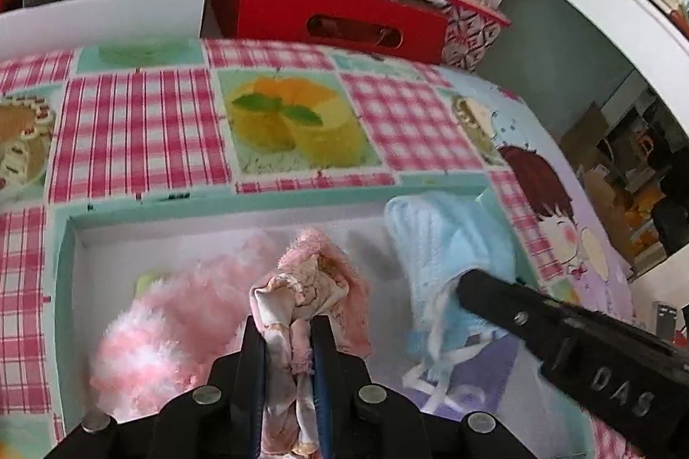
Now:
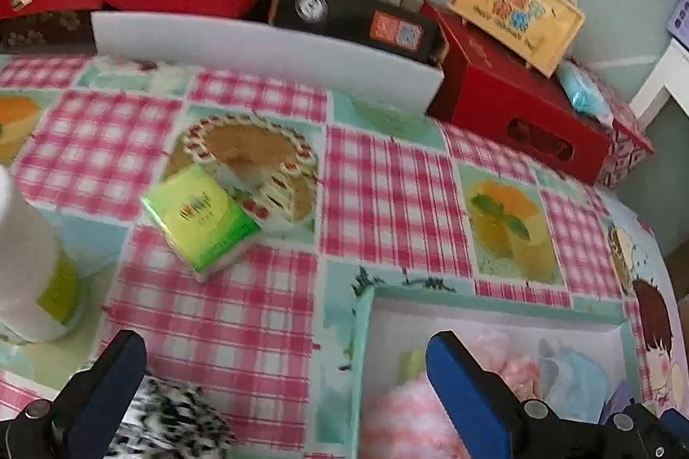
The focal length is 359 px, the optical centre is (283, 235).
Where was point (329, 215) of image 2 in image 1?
[60, 164]
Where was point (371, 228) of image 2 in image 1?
[103, 163]
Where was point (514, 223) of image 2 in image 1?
[298, 112]
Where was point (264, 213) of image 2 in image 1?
[2, 184]
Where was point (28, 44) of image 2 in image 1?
out of view
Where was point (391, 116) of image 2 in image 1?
[145, 49]
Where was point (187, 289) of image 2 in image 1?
out of view
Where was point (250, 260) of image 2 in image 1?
out of view
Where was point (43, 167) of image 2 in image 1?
out of view
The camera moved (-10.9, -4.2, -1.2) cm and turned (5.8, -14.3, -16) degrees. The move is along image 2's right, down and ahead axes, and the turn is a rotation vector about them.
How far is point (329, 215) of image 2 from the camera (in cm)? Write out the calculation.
Same point in image 1: (60, 164)
Lens distortion: too large to triangulate
Estimated depth ≈ 24.6 cm
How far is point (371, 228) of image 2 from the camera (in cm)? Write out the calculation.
Same point in image 1: (103, 163)
Lens distortion: too large to triangulate
Estimated depth ≈ 24.5 cm
